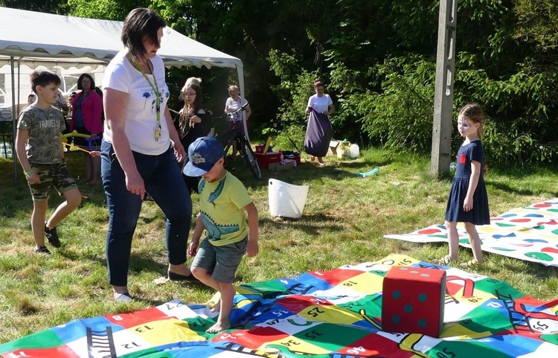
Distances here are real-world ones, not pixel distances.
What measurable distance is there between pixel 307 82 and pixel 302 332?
39.3ft

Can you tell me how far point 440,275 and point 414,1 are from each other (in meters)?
9.66

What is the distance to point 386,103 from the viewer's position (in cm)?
1159

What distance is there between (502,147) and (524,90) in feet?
3.48

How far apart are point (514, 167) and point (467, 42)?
2.69 meters

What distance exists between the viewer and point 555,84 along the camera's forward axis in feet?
32.6

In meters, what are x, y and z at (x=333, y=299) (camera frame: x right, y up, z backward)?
(0.39, -0.85, -4.05)

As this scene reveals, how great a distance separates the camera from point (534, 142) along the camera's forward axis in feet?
33.8

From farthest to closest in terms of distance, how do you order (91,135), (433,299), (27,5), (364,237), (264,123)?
(27,5) > (264,123) > (91,135) > (364,237) > (433,299)

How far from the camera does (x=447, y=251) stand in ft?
17.8

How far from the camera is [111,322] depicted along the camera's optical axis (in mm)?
3520

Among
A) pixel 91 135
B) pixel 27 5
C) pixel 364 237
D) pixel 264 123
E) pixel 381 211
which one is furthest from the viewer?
pixel 27 5

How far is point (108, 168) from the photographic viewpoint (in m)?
3.74

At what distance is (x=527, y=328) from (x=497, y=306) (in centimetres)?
33

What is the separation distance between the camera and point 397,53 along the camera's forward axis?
13359 millimetres

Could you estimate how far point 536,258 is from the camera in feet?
16.6

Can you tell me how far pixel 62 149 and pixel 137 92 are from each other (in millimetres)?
1939

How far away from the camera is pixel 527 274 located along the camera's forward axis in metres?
4.82

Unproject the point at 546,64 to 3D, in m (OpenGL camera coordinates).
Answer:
(4.82, 2.07, -10.30)

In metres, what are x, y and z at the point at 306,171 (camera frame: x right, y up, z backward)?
(0.51, 0.14, -10.74)

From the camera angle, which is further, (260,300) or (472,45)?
(472,45)

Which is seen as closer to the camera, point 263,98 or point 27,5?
point 263,98
